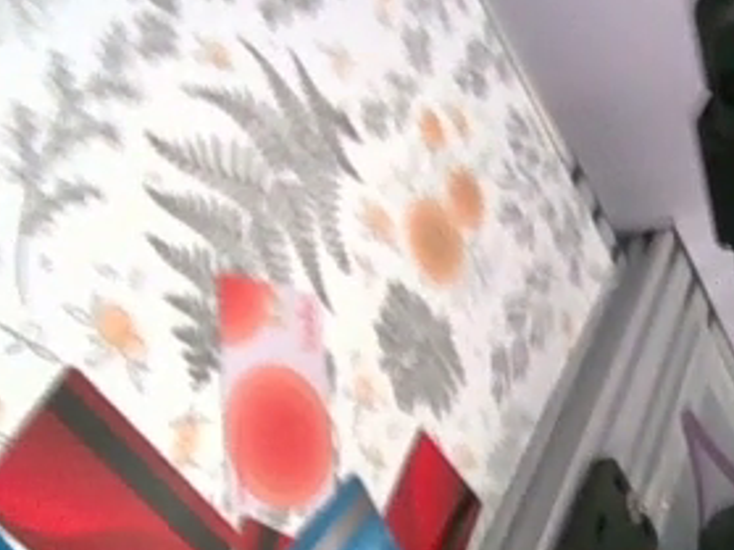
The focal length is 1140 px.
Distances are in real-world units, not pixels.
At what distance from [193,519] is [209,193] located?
0.119 metres

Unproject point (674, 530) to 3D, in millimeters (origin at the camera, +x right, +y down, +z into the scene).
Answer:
(183, 152, 654)

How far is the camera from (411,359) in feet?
1.660

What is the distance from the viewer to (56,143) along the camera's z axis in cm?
38.9

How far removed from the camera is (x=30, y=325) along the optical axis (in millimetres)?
364

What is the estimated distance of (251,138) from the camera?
0.460 meters

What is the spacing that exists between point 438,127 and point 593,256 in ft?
0.491

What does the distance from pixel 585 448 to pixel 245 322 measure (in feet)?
0.776

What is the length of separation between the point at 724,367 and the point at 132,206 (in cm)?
50.0

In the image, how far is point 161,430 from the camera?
39.1cm

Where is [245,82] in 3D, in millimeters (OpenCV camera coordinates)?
(-45, -75, 464)

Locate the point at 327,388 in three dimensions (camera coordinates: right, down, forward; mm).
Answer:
(-14, 45, 459)

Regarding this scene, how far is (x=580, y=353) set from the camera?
2.079 feet

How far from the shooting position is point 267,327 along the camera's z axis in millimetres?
441

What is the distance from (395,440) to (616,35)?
332 millimetres

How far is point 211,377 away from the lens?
1.358 feet

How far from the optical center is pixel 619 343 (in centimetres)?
65.3

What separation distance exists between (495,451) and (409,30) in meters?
0.208
